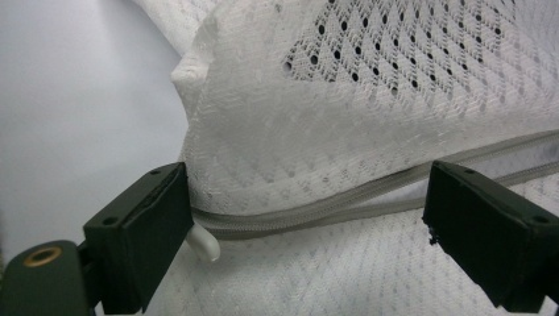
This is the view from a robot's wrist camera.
For point (x=219, y=69) versus point (x=90, y=124), closer to the camera is point (x=219, y=69).
The camera is separated from point (x=127, y=33) by 6.6 inches.
From where the picture was taken, point (x=526, y=246) is about 2.4 inches away.
Depth-wise, of point (x=317, y=225) and point (x=259, y=186), the nearer is point (x=259, y=186).
From the viewpoint of this photo, point (x=108, y=124) is 5.5 inches away.
